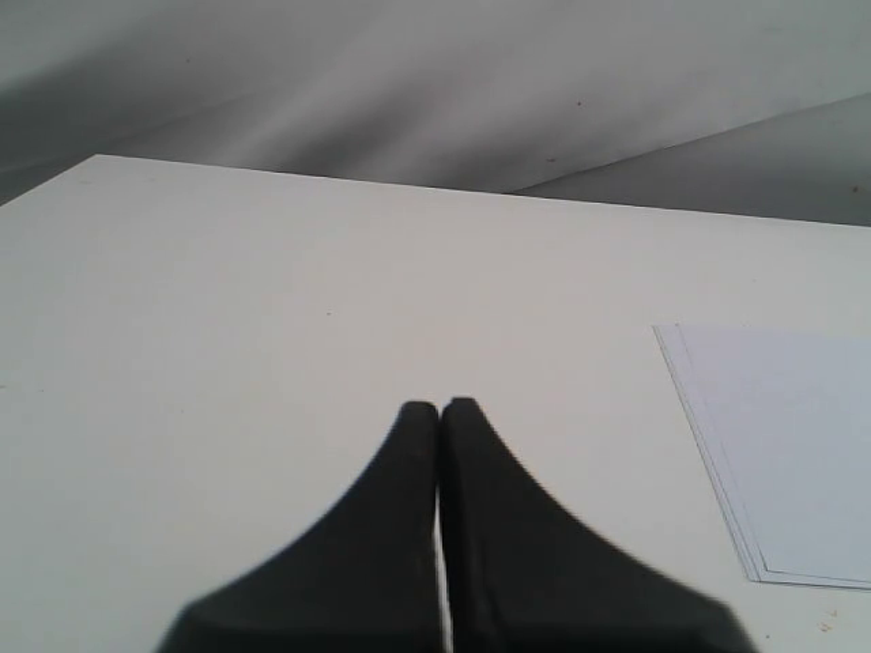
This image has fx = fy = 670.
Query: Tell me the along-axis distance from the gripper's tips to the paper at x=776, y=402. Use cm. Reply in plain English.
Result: Only counting the approach direction, the paper at x=776, y=402 is forward of the fingertip plane by 27.3 centimetres.
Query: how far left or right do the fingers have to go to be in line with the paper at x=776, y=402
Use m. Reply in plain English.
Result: To line the gripper up with the paper at x=776, y=402, it needs to move 0.213 metres to the right.
